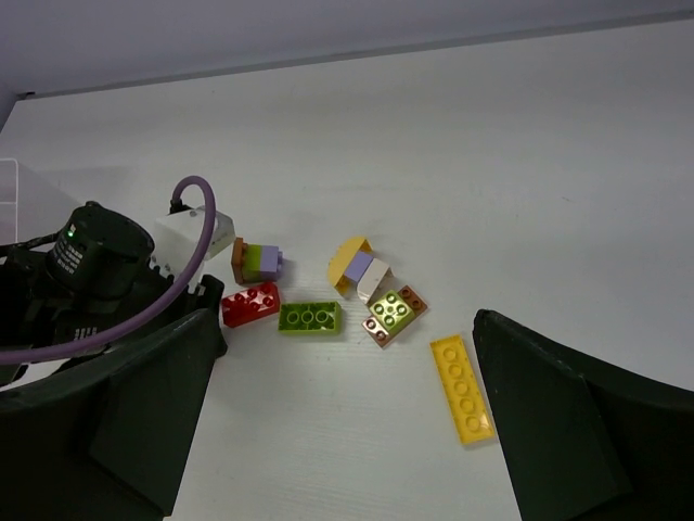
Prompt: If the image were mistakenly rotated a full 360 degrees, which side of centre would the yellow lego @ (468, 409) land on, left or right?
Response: right

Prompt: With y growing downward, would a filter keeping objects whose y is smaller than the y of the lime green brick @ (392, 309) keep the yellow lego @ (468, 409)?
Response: no

